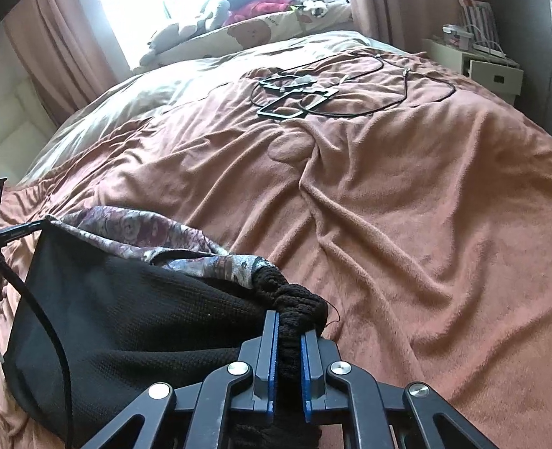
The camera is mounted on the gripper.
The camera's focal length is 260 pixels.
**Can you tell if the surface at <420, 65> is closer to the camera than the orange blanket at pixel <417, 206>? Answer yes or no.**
No.

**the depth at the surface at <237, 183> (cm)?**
The surface at <237, 183> sits about 26.3 centimeters away.

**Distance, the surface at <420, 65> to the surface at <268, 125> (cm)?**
Approximately 37.4 centimeters.

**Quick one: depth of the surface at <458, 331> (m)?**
It's 0.121 meters away.

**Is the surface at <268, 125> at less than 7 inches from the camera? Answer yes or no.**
No.

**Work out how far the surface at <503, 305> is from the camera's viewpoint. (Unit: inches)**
It's about 4.8 inches away.

